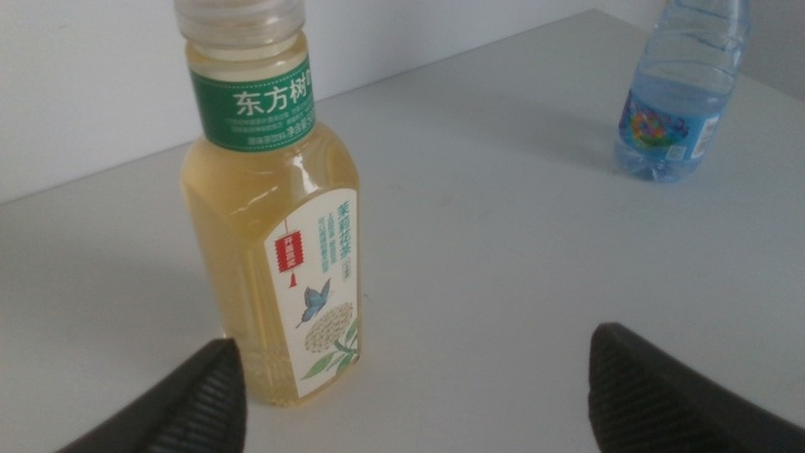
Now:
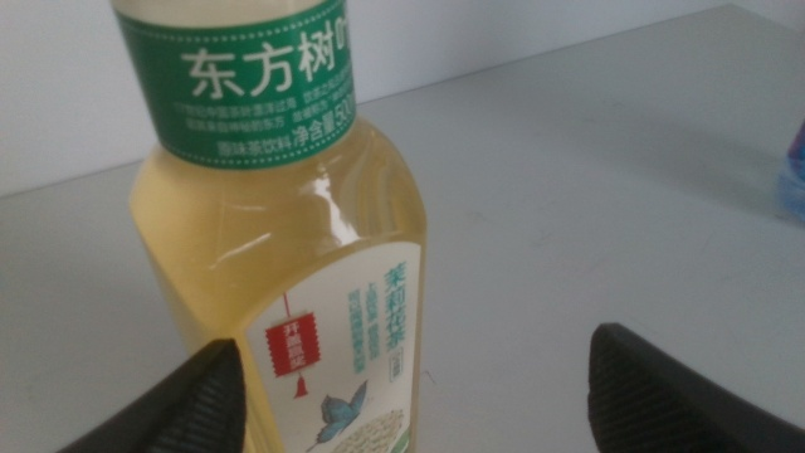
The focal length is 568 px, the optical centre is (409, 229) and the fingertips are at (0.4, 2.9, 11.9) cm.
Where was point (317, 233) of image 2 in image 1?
[297, 186]
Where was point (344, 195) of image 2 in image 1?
[310, 165]
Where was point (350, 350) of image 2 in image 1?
[320, 256]
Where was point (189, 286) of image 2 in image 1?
[231, 220]
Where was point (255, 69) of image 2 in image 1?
[270, 99]
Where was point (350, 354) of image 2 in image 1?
[320, 259]
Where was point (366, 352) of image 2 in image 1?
[329, 259]
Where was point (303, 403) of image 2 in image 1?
[294, 291]
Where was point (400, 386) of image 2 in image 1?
[349, 285]
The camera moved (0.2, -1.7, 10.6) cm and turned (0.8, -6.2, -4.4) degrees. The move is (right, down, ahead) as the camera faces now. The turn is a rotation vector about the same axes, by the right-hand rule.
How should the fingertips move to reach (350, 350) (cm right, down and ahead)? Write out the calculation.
Match in image 1: (320, 256)
Lens distortion: small
Without the rotation = (320, 256) rotated by (-0.8, 6.2, 4.4) degrees = (380, 259)
Disparity in y = 259 − 350 = -91 px
Pixels from centre = 259 − 229 = 30 px
Depth = (focal length × move down − pixels from centre × move ahead) / disparity = (568 × (-1.7) − 30 × 10.6) / (-91) = (-965.6 − 318) / (-91) = -1283.6 / (-91) = 14.1 cm
Right of the camera = (x − centre x) × depth / focal length = (350 − 409) × 14.1 / 568 = -1.5 cm
Down from the camera = (y − centre y) × depth / focal length = (350 − 229) × 14.1 / 568 = 3.0 cm
From the fingertips = (right, down, depth) − fingertips = (-1.5, 3.0, 14.1) − (0.4, 2.9, 11.9) = (-1.9, 0.1, 2.2) cm
Is that point where the fingertips would close? no
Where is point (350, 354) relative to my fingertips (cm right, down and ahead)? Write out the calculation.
Match in image 1: (320, 259)
Lens distortion: small
Without the rotation = (320, 259) rotated by (-0.8, 6.2, 4.4) degrees = (380, 262)
Disparity in y = 262 − 354 = -92 px
Pixels from centre = 262 − 229 = 33 px
Depth = (focal length × move down − pixels from centre × move ahead) / disparity = (568 × (-1.7) − 33 × 10.6) / (-92) = (-965.6 − 349.8) / (-92) = -1315.4 / (-92) = 14.3 cm
Right of the camera = (x − centre x) × depth / focal length = (350 − 409) × 14.3 / 568 = -1.5 cm
Down from the camera = (y − centre y) × depth / focal length = (354 − 229) × 14.3 / 568 = 3.1 cm
From the fingertips = (right, down, depth) − fingertips = (-1.5, 3.1, 14.3) − (0.4, 2.9, 11.9) = (-1.9, 0.2, 2.4) cm
Is that point where the fingertips would close? no
